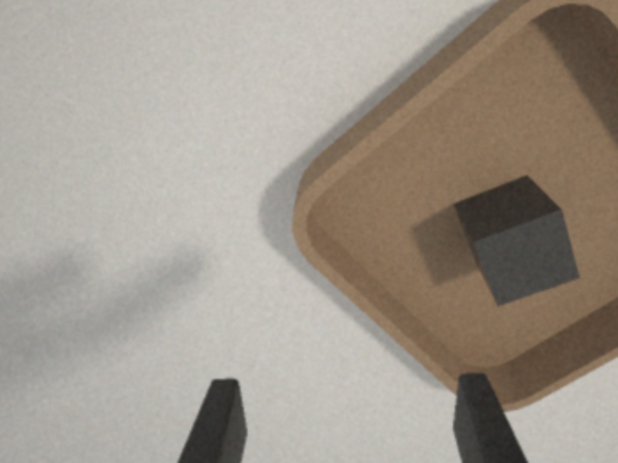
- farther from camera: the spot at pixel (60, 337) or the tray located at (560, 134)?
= spot at pixel (60, 337)
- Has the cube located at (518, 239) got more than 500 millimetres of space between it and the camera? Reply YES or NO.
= NO
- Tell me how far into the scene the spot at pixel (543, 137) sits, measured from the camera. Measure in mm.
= 234
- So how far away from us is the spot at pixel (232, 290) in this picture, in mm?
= 299
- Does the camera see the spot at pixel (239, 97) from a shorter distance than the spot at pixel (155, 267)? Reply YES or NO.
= YES
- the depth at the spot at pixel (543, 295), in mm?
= 285
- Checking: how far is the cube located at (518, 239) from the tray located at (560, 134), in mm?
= 67
